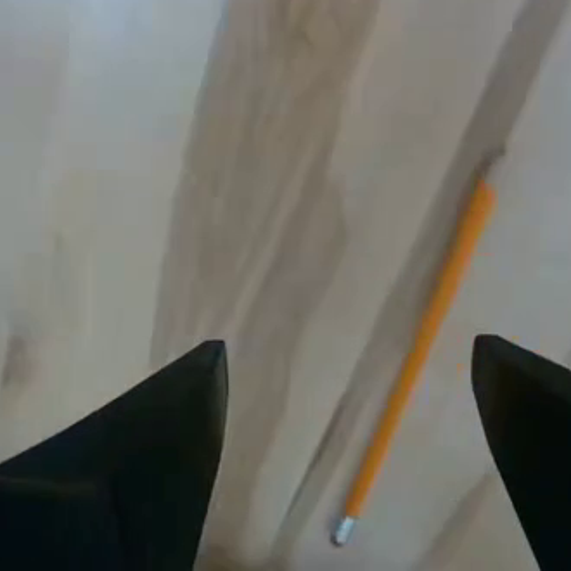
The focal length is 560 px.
Operator: Guess how far the orange pencil is from the lens. I need it in cm.
Robot: 20.9 cm
Operator: So if I just push forward from here, do I pass within 2.3 cm of the orange pencil? Reply YES or NO.
Robot: NO
